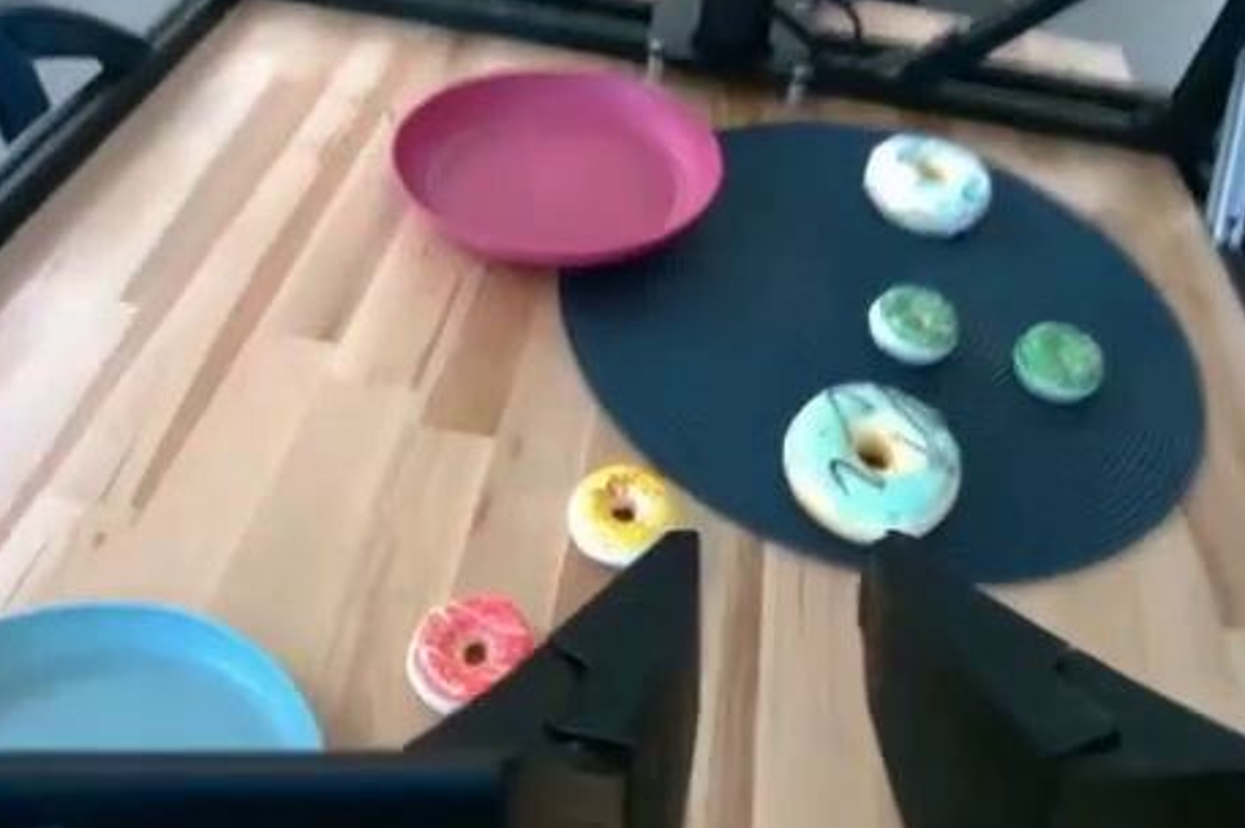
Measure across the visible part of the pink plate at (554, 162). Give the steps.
Real size ≈ 19.5 cm
Edge pixels: (399, 168), (720, 168)
Size in the image = 720 - 399 = 321 px
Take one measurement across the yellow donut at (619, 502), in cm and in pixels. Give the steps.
Real size ≈ 4.7 cm
Edge pixels: (579, 544), (659, 478)
Size in the image = √((659 - 579)² + (544 - 478)²) = 104 px
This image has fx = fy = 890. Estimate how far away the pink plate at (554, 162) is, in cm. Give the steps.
Distance from the camera = focal length × real size / size in the image = 890 × 19.5 / 321 = 54.1 cm
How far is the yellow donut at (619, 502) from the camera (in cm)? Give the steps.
Distance from the camera = focal length × real size / size in the image = 890 × 4.7 / 104 = 40.2 cm
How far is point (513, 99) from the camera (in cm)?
59.0
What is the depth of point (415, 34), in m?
0.65
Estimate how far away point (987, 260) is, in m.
0.57
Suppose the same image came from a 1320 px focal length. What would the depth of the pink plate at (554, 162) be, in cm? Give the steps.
Distance from the camera = focal length × real size / size in the image = 1320 × 19.5 / 321 = 80.2 cm
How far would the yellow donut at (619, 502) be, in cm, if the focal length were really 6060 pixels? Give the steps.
Distance from the camera = focal length × real size / size in the image = 6060 × 4.7 / 104 = 273.9 cm
